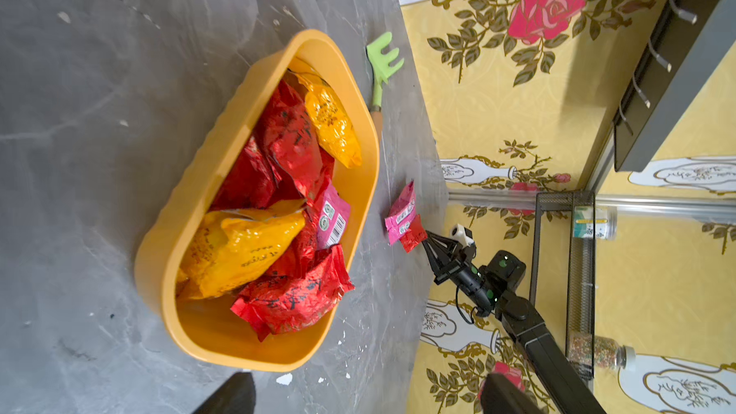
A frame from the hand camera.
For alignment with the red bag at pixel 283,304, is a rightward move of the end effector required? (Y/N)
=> N.
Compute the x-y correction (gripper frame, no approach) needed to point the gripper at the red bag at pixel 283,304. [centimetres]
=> 6.5 cm to the left / 6.1 cm down.
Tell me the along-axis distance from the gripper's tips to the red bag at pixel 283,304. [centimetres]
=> About 11.3 cm.
